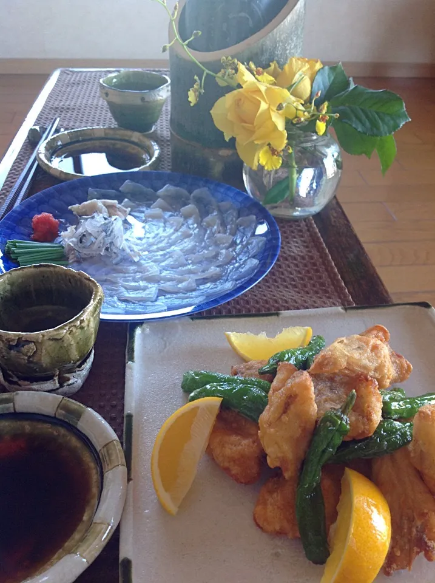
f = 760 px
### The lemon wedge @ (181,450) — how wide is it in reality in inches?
approximately 0.9 inches

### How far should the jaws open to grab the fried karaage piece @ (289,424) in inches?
approximately 1.0 inches

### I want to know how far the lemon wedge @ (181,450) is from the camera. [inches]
approximately 14.0 inches

